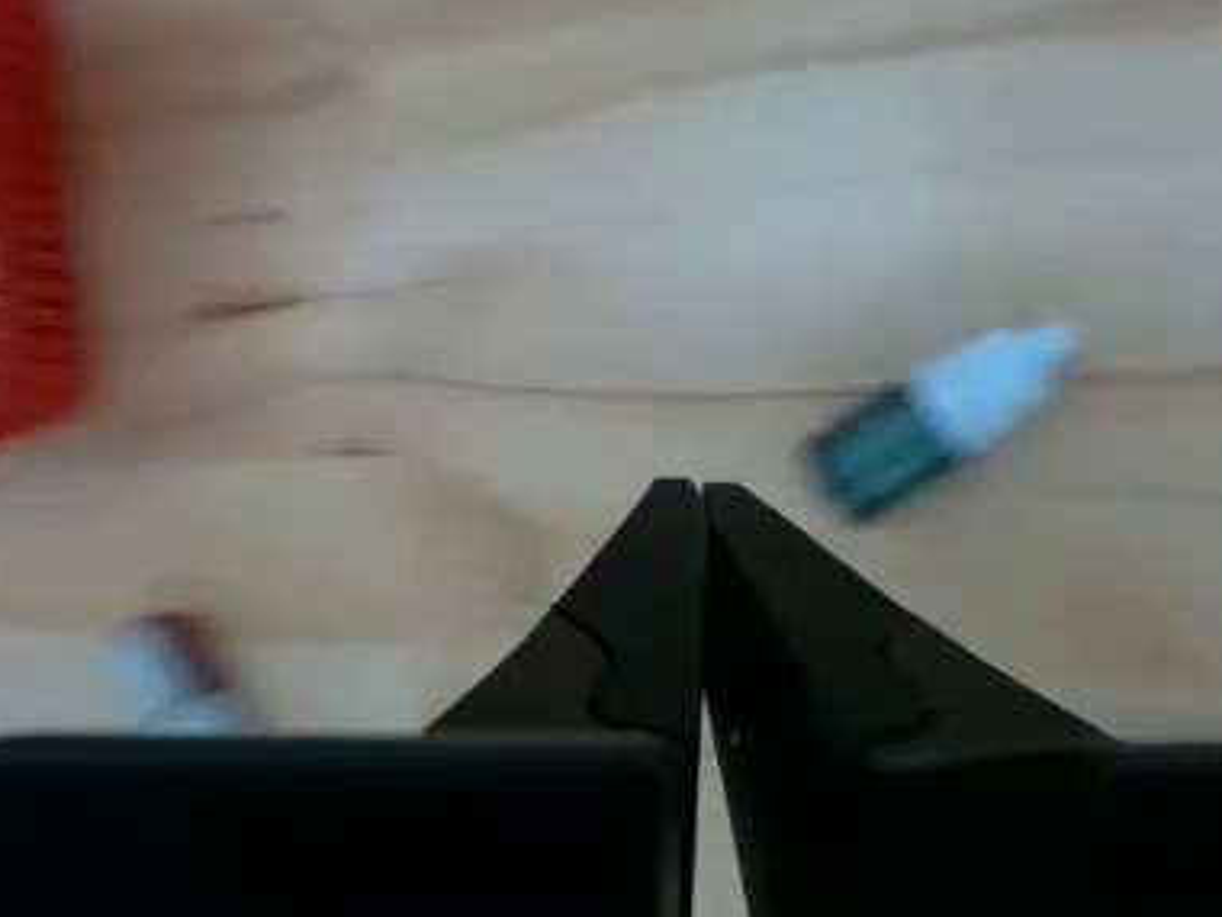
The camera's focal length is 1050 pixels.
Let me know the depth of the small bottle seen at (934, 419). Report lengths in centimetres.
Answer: 17.4
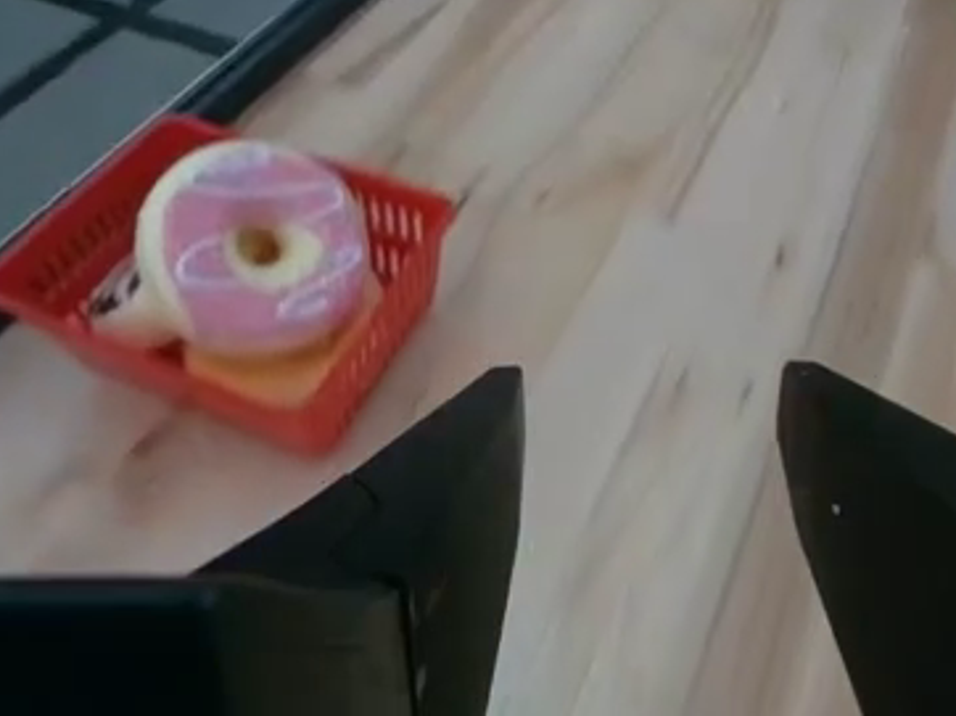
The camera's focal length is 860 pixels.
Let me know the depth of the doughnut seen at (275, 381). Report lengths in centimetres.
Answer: 31.4
